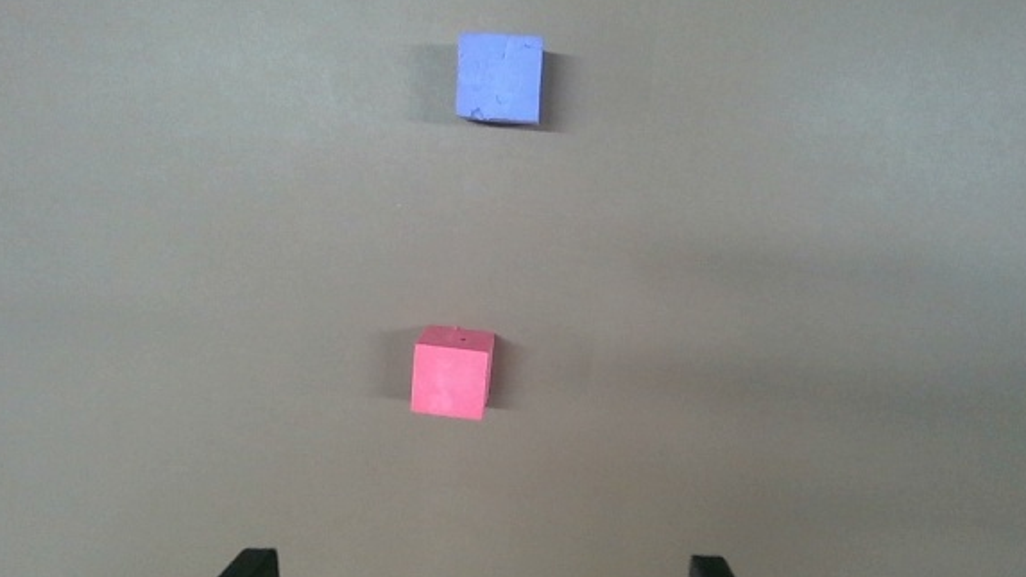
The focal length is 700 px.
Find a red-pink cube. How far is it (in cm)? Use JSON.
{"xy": [452, 375], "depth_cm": 56.5}
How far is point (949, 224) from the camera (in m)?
0.581
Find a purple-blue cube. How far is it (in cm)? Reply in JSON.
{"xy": [498, 77], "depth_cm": 50.6}
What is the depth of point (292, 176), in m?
0.585
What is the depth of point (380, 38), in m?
0.556
